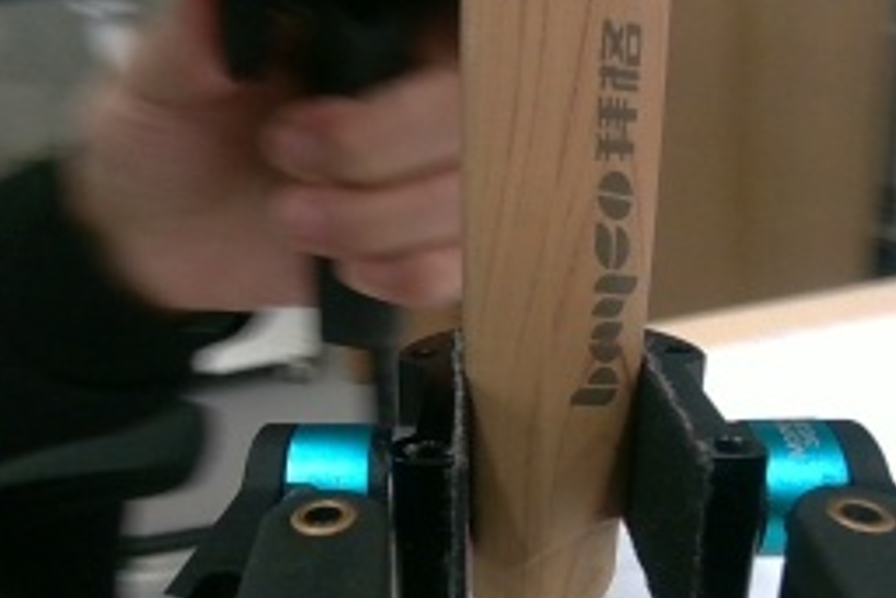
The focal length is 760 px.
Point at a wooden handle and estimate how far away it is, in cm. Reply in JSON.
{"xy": [565, 8], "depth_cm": 8.2}
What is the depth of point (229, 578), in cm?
7.6
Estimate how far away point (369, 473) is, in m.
0.085
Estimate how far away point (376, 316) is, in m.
0.226
